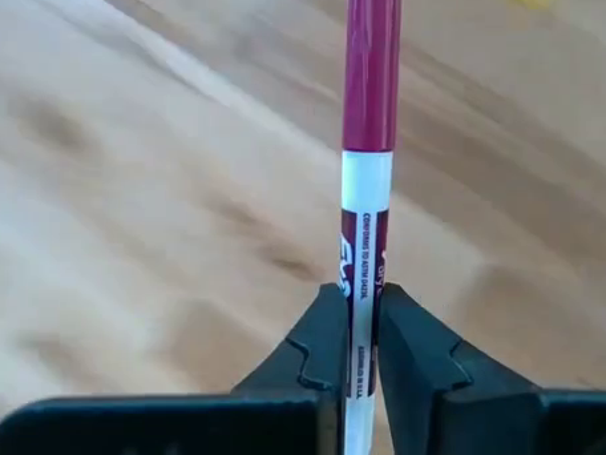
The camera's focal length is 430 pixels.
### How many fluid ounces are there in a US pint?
16 fluid ounces

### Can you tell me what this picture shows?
A black gripper is holding a white marker with a magenta cap upright in front of a light wooden surface.

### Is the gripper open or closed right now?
Closed around a marker

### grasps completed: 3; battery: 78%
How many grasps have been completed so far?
3 grasps

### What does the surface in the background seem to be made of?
It looks like it's made of wood.

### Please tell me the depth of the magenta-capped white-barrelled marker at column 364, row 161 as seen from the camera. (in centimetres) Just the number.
8.5

